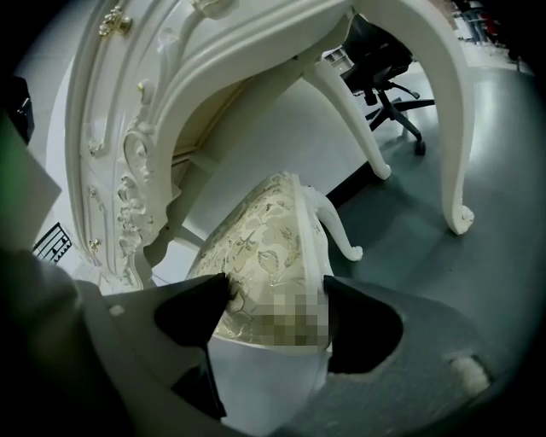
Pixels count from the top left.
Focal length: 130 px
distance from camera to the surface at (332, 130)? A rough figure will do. The surface at (332, 130) sits 17 in from the camera.
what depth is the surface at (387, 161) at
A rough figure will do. The depth of the surface at (387, 161) is 19 in.
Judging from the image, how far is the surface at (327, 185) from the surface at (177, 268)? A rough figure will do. Taking depth into account, the surface at (327, 185) and the surface at (177, 268) are 48 in apart.
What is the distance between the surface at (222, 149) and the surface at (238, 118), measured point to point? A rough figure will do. The 3D distance between the surface at (222, 149) and the surface at (238, 118) comes to 4 in.
